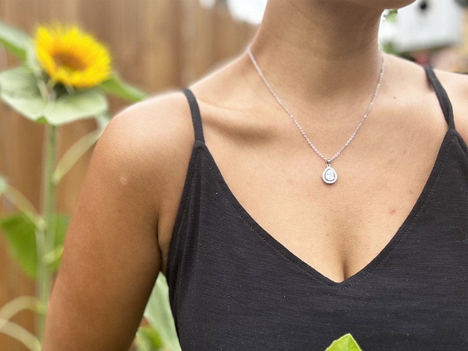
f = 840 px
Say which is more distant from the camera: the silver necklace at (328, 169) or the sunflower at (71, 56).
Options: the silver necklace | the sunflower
the sunflower
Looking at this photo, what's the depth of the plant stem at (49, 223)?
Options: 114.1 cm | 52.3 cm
114.1 cm
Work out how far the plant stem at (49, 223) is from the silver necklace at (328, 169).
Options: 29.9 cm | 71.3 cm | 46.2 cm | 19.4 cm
46.2 cm
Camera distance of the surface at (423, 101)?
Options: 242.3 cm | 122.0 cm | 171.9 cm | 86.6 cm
86.6 cm
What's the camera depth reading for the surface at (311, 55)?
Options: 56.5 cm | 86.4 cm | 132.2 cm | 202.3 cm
86.4 cm
